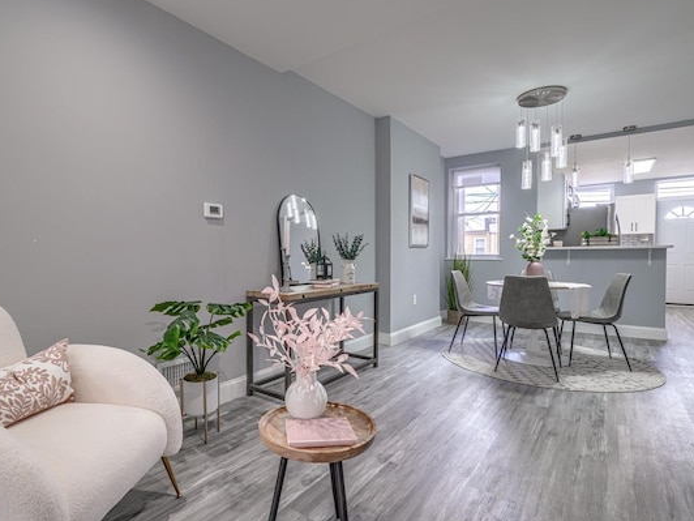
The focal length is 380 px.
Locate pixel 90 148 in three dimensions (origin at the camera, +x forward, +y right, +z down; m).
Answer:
(1.90, -1.33, -0.58)

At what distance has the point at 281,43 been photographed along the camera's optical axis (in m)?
2.59

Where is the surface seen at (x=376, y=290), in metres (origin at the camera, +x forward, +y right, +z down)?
(3.56, 0.26, 0.28)

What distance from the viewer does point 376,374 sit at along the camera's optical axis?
10.8 ft

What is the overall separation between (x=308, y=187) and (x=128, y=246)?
1.67 metres

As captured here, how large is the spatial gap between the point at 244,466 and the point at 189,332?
714 mm

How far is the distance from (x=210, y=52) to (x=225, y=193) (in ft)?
3.08

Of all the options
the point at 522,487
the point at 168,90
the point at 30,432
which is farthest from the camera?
the point at 168,90

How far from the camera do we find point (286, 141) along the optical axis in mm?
3130

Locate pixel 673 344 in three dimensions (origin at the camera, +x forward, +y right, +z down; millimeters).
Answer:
(4510, 3592, 923)

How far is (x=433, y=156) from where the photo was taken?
5.34m

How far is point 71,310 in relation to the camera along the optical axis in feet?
6.00

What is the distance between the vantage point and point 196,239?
7.99 feet

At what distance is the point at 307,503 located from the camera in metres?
1.58

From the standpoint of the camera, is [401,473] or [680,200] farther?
[680,200]

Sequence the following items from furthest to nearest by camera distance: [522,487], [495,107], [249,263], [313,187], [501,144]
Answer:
[501,144] > [495,107] > [313,187] > [249,263] > [522,487]

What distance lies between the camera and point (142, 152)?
2134 mm

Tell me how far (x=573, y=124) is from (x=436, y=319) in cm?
286

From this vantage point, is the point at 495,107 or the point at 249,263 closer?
the point at 249,263

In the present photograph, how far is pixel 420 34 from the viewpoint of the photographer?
2707 mm

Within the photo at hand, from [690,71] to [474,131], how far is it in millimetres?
1960

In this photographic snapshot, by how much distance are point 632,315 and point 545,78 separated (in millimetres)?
3122
